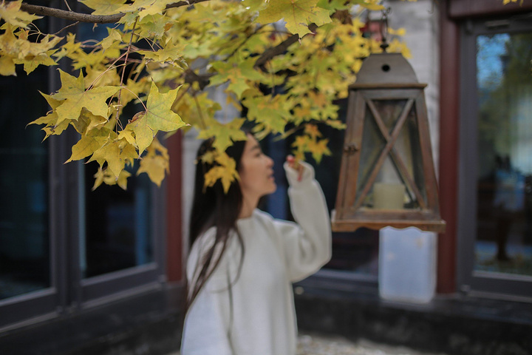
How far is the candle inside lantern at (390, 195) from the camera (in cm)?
124.6
